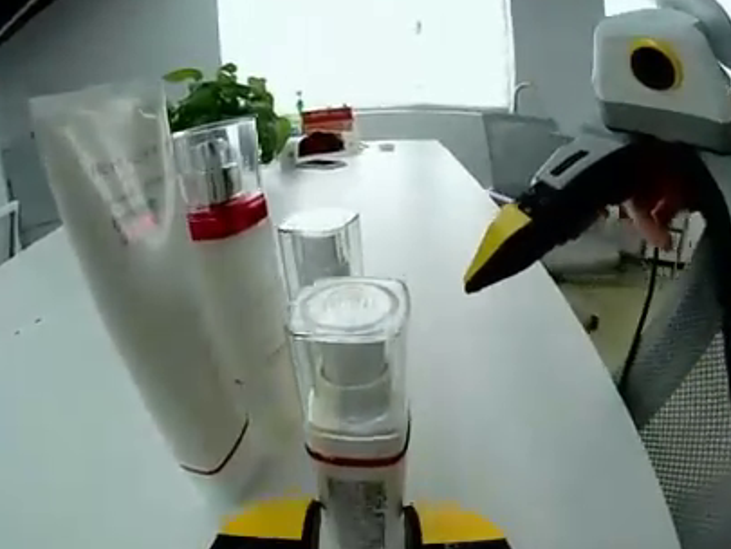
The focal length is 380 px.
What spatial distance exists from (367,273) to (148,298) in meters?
0.29

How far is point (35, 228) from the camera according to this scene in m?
2.44

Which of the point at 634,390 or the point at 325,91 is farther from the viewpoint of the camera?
the point at 325,91

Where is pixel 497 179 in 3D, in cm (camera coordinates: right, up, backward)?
(54.8, 40.9, -150.8)

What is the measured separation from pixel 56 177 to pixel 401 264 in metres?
0.35

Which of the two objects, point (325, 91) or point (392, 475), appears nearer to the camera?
point (392, 475)

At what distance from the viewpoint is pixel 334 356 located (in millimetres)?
80

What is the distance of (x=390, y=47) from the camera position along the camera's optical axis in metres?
2.05

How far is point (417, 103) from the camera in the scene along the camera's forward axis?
2202mm

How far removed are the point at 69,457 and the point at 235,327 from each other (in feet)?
0.54

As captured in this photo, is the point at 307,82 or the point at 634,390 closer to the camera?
the point at 634,390

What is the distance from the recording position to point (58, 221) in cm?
243.7

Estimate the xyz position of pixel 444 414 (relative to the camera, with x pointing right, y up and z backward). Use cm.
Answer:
(4.8, -8.2, -21.2)

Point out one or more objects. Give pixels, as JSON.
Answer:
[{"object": "red band", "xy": [358, 461]}]

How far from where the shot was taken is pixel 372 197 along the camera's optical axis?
68.7 cm

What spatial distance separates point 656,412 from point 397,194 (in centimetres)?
57.9

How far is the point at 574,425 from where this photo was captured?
19.2cm

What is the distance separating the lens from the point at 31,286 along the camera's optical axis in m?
0.47
